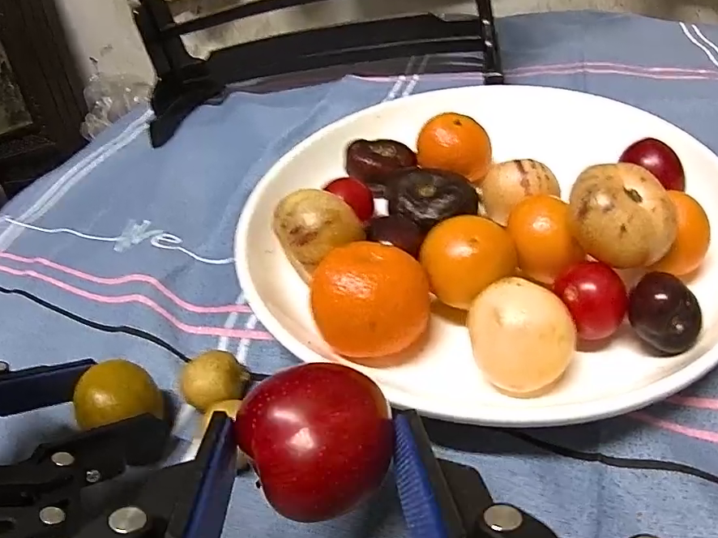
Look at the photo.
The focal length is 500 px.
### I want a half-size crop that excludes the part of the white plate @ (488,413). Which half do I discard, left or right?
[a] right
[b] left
a

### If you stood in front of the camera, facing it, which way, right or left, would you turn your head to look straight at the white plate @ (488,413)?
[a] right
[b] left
b

